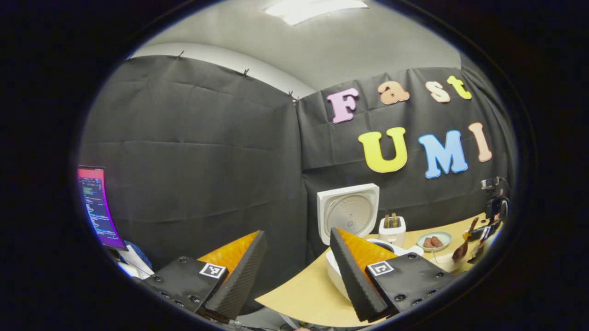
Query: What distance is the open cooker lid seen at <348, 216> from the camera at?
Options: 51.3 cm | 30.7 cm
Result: 51.3 cm
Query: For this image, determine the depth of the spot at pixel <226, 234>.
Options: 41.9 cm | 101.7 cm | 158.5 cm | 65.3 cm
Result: 65.3 cm
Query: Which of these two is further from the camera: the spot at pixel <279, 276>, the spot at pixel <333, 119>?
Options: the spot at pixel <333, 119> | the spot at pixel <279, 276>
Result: the spot at pixel <333, 119>
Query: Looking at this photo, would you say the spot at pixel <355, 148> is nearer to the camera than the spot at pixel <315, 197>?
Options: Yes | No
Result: Yes
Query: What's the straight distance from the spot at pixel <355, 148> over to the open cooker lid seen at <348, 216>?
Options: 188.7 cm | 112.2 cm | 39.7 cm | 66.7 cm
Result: 66.7 cm
